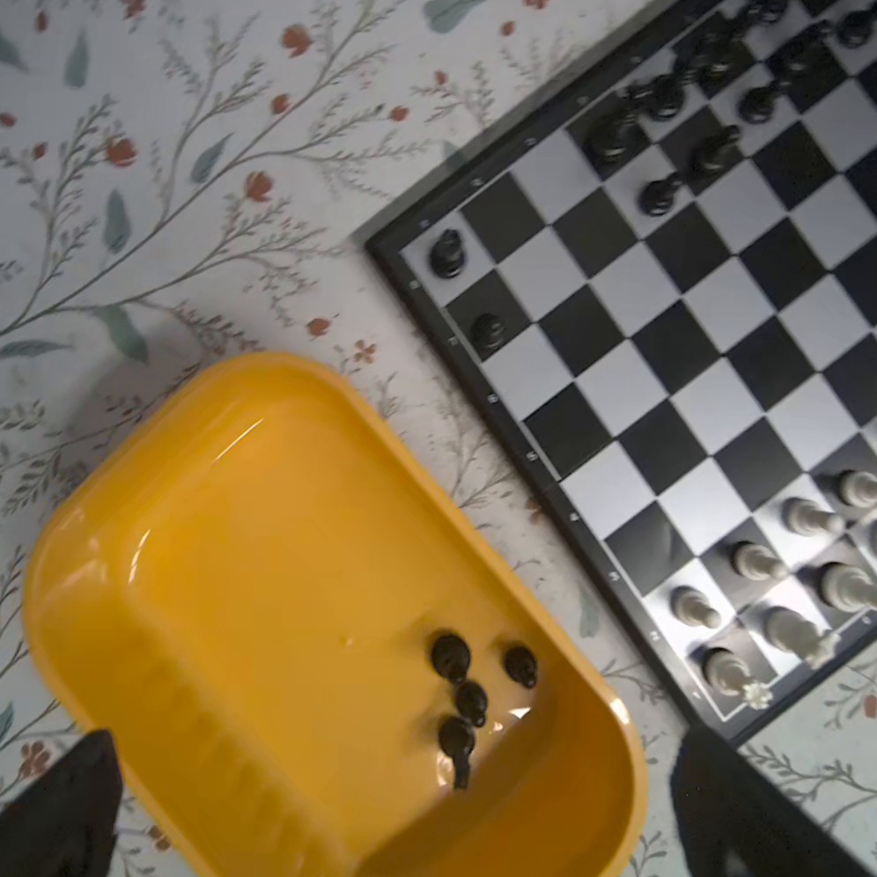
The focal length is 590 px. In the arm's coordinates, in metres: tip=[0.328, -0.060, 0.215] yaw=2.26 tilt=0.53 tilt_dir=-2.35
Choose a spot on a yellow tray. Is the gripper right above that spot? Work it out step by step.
Yellow tray: pixel (246, 554)
Where the gripper would land: (412, 563)
Offset right in the picture ~ -0.083 m
Offset up in the picture ~ 0.005 m
Picture right, in the arm's axes = (cos(yaw), sin(yaw)) = (cos(2.26), sin(2.26)) = (-0.636, 0.772)
Picture up, in the arm's axes = (-sin(yaw), cos(yaw)) = (-0.772, -0.636)
Move = offset right * picture right + offset up * picture up = -0.083 * (-0.636, 0.772) + 0.005 * (-0.772, -0.636) = (0.049, -0.067) m
Target = tip + move = (0.328, -0.060) + (0.049, -0.067) = (0.377, -0.127) m
Distance to move = sqrt(0.049**2 + (-0.067)**2) = 0.083 m
Lined up (within 0.02 m)? 0.083 >= 0.02, so no
